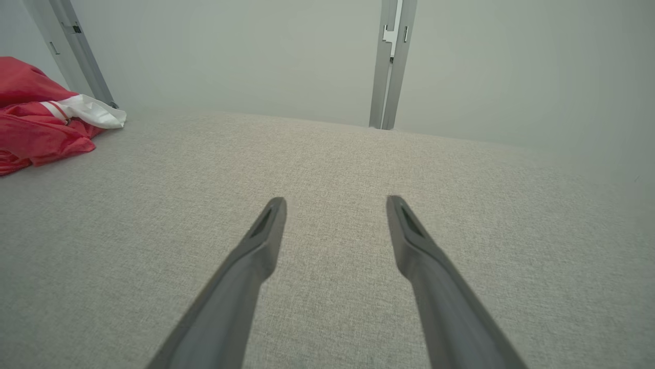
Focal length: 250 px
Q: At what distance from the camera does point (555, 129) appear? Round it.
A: 65 cm.
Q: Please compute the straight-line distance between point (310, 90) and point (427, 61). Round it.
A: 32 cm.
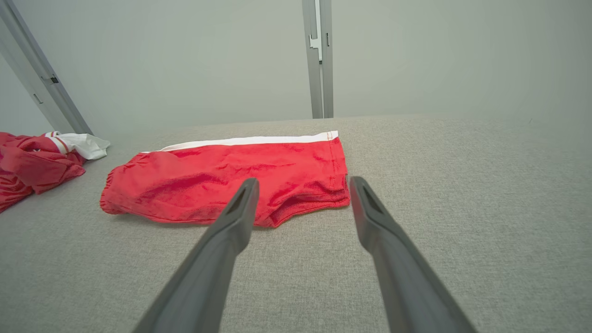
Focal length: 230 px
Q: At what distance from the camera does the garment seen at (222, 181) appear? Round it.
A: 29 cm.
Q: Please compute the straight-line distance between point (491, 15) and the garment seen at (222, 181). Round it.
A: 80 cm.
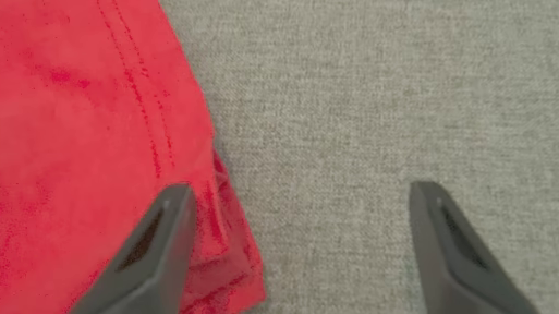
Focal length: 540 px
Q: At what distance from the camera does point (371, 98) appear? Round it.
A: 16 cm.
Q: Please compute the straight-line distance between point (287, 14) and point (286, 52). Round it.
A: 2 cm.
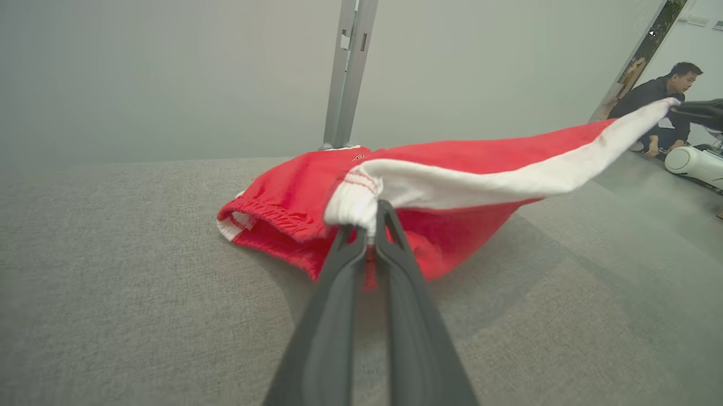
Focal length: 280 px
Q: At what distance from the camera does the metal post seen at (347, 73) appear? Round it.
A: 63 cm.
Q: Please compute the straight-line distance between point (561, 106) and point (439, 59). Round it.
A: 62 cm.
